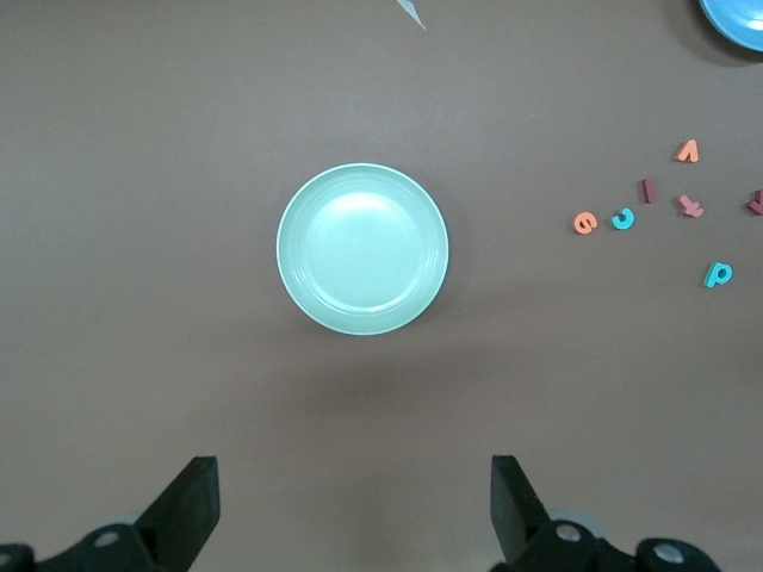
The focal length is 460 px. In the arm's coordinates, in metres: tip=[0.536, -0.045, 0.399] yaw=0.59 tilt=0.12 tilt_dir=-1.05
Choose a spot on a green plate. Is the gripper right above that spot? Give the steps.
Green plate: pixel (364, 247)
Spot straight below the gripper: (379, 276)
Offset right in the picture ≈ -0.017 m
Offset up in the picture ≈ 0.034 m
Picture right, in the arm's axes = (cos(yaw), sin(yaw)) = (cos(0.59), sin(0.59)) = (0.831, 0.556)
Picture up, in the arm's axes = (-sin(yaw), cos(yaw)) = (-0.556, 0.831)
Move = offset right · picture right + offset up · picture up = -0.017 · (0.831, 0.556) + 0.034 · (-0.556, 0.831) = (-0.033, 0.019) m
Target = tip + move = (0.536, -0.045) + (-0.033, 0.019) = (0.503, -0.026) m
Length of the move = √((-0.033)² + 0.019²) = 0.038 m
Lined up (within 0.02 m)? 0.038 ≥ 0.02, so no
